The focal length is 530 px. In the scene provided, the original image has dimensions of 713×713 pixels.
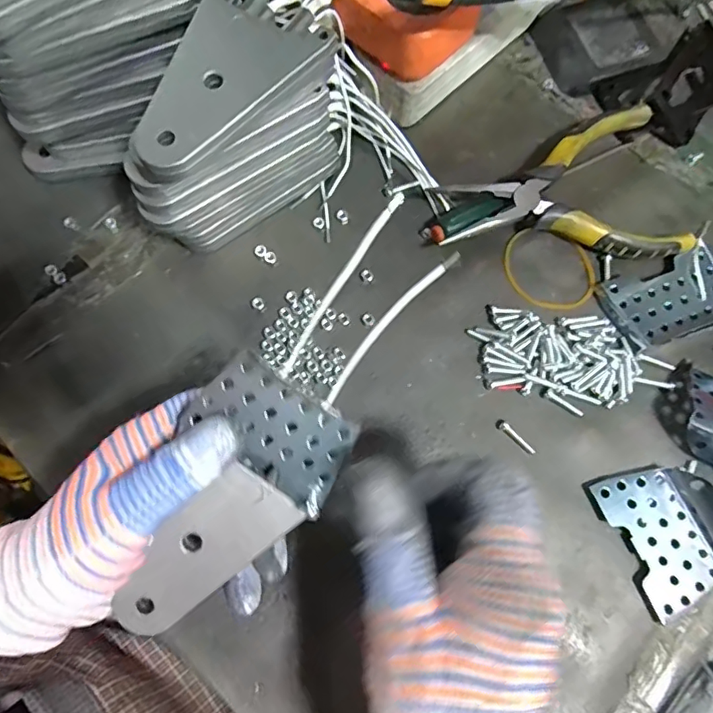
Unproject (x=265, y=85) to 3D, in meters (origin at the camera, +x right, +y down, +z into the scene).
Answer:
(-0.042, -0.124, 0.238)

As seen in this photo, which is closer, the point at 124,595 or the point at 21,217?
the point at 124,595

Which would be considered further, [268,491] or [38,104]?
[38,104]

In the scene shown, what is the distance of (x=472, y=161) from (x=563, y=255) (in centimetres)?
8.5

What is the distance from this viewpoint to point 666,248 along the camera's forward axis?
31.5cm

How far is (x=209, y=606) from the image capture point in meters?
0.261

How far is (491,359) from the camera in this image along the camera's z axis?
0.301 meters

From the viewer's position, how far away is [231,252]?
0.320m

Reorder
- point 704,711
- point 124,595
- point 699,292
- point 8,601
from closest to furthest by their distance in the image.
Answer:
point 8,601 → point 124,595 → point 704,711 → point 699,292

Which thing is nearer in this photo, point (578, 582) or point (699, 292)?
point (578, 582)

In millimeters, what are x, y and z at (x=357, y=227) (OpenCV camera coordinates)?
(0, -80, 328)

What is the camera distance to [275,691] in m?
0.257

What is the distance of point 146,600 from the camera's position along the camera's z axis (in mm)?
234

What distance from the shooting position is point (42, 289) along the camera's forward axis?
30.8 cm

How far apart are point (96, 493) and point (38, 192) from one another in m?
0.220

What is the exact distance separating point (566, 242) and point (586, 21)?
162 mm

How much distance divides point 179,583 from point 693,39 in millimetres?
439

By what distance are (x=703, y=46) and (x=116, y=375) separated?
42.3cm

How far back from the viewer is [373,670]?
18.3cm

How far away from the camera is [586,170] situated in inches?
13.42

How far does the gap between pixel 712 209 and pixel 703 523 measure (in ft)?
0.631

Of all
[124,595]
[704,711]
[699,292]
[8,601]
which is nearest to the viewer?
[8,601]

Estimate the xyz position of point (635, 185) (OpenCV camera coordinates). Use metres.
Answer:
(0.177, -0.109, 0.340)
